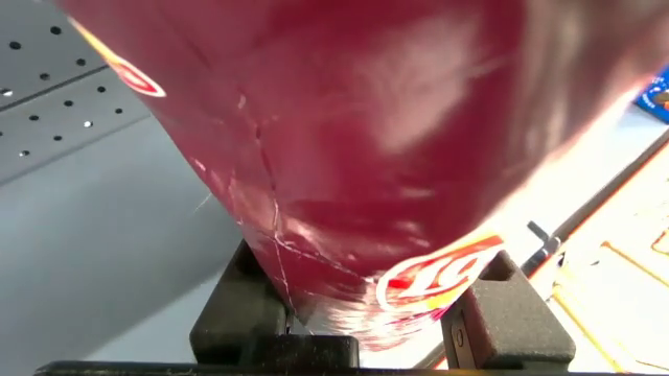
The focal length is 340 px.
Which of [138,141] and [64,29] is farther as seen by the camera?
[138,141]

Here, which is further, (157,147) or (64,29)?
(157,147)

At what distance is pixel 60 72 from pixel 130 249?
0.13 m

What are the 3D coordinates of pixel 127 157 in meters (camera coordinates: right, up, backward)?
(-0.159, 0.026, -0.265)

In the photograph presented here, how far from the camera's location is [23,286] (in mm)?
215

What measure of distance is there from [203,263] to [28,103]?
0.16m

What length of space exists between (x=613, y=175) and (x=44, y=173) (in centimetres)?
43.5

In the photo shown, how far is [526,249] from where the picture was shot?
23.6 cm

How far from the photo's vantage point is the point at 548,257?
0.23 meters

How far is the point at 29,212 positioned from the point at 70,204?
2.6cm

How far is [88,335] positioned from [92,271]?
0.04m

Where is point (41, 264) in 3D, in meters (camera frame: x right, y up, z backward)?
(-0.189, -0.048, -0.223)

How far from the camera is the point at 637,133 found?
29.1 centimetres

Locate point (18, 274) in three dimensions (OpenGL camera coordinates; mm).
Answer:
(-201, -53, -219)

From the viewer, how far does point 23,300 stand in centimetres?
21.1

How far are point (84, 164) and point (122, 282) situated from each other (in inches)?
4.12

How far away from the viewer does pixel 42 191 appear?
24.9 cm

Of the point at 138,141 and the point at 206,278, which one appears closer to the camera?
the point at 206,278

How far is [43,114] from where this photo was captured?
0.24m

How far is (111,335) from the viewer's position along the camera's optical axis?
203 mm

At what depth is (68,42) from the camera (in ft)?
0.74
